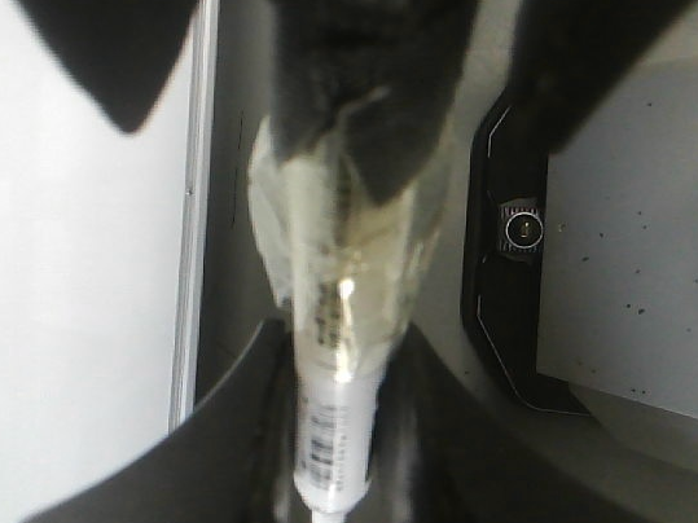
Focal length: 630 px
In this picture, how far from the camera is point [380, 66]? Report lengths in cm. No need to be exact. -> about 6cm
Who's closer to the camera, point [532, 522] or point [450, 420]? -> point [532, 522]
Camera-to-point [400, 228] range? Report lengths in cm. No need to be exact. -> about 8cm
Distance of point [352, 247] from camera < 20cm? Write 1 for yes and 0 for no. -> 1
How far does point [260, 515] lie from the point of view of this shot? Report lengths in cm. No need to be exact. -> about 7cm
